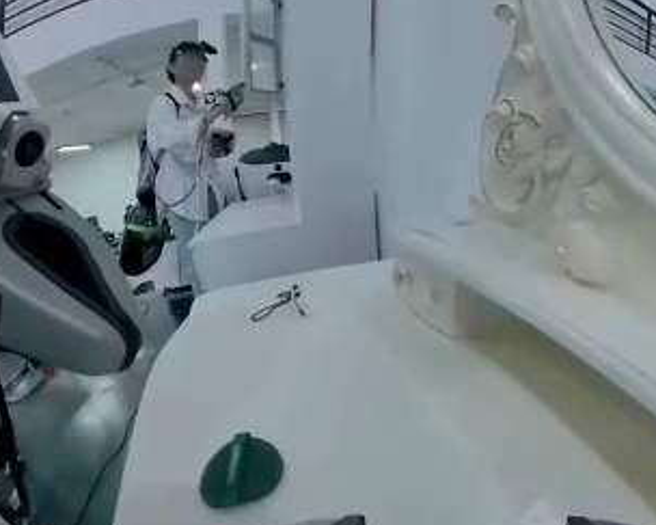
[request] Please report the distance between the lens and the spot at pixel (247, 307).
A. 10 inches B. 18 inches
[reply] B. 18 inches
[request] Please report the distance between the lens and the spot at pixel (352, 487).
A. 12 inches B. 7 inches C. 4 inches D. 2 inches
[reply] B. 7 inches
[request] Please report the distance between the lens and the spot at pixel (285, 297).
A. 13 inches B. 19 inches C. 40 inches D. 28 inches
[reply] B. 19 inches
